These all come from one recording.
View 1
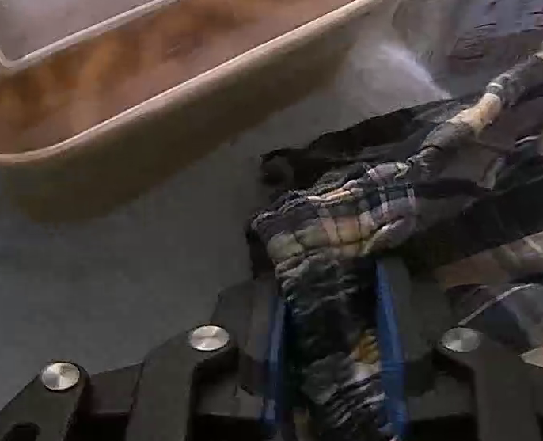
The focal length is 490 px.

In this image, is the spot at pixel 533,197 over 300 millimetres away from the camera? No.
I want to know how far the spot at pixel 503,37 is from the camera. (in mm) Approx. 168 millimetres.
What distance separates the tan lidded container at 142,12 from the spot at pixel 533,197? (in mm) Approx. 128 millimetres.
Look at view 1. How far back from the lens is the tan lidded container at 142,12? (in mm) Approx. 125 millimetres.
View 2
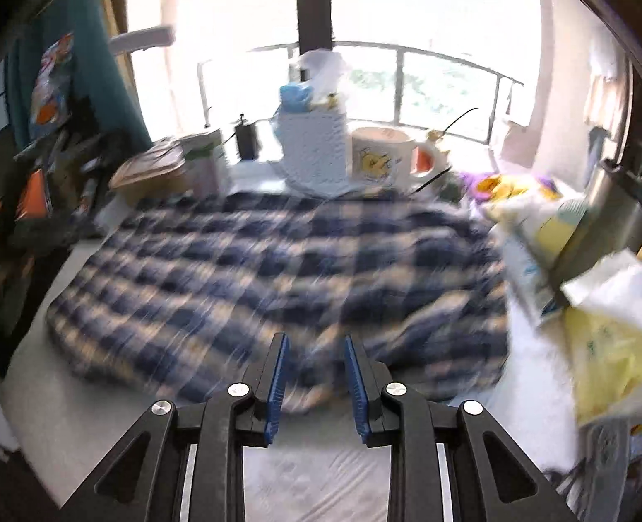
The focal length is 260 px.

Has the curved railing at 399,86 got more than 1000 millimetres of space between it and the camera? Yes.
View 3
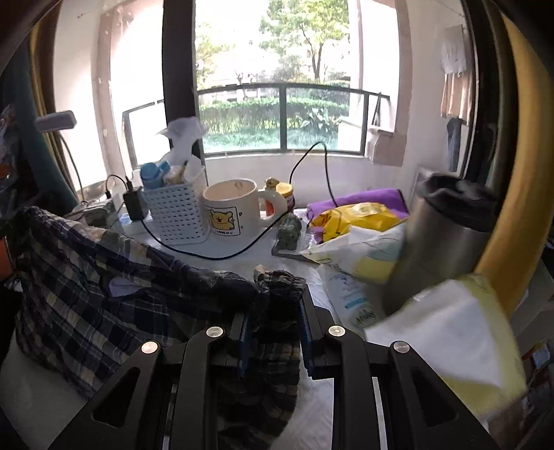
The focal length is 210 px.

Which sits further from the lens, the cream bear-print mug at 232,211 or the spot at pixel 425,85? The spot at pixel 425,85.
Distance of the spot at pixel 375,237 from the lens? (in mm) Approx. 181 millimetres.
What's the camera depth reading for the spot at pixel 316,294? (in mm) Approx. 259 millimetres.
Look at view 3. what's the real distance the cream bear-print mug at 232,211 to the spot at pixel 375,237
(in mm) Approx. 220 millimetres.
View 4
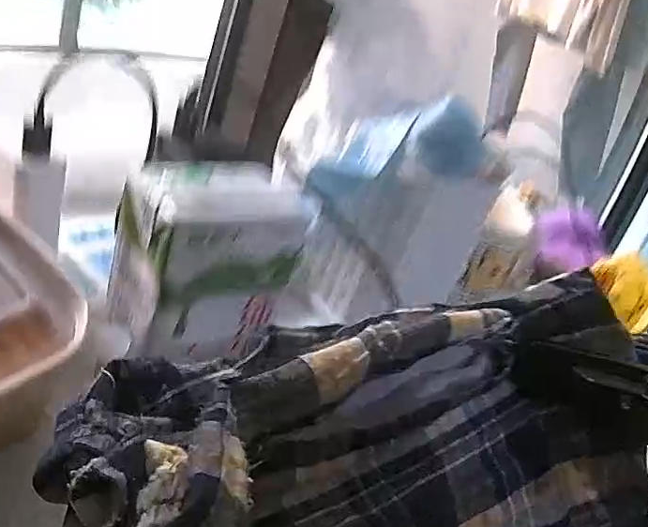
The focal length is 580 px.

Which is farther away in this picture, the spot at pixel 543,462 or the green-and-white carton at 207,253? The green-and-white carton at 207,253.
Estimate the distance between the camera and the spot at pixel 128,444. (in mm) Approx. 98 millimetres.
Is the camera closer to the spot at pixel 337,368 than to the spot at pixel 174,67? Yes.
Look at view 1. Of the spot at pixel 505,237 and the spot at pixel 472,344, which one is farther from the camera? The spot at pixel 505,237.
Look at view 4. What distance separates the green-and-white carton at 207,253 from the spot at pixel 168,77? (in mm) Approx. 1822 millimetres.
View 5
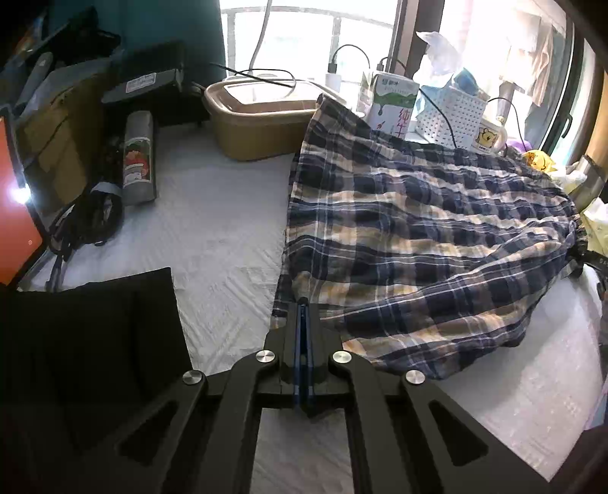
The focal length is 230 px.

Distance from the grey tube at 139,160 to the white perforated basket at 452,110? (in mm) Approx. 414 millimetres.
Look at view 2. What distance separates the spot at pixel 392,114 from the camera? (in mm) Approx. 1611 millimetres.
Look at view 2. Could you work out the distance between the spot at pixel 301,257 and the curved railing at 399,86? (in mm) Approx. 1825 millimetres.
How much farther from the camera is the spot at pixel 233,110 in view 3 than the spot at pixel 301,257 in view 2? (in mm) 1372 millimetres.
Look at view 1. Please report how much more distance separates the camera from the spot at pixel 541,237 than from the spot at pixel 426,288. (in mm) Approx. 34 millimetres.
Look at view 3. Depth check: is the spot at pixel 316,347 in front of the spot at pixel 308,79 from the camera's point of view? Yes.
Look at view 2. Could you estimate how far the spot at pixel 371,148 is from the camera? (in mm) Approx. 314 millimetres.
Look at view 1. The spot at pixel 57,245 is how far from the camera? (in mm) Approx. 153 millimetres.
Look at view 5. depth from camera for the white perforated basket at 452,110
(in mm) Approx. 257 millimetres.
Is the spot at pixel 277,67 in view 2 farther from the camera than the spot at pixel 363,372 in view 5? Yes.
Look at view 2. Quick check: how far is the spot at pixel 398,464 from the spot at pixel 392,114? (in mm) Approx. 1998 millimetres.
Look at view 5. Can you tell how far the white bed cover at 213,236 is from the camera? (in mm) Approx. 155 millimetres.
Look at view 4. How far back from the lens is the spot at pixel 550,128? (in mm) Approx. 1785 millimetres.
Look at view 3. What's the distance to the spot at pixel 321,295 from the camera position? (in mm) Approx. 257 millimetres.
